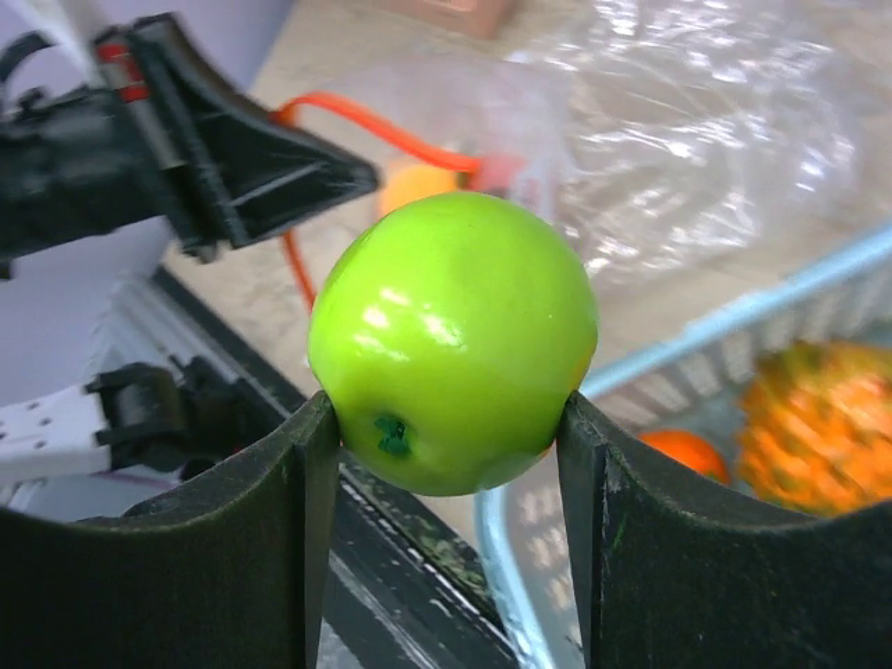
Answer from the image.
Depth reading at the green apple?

11.4 centimeters

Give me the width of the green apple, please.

6.3 centimeters

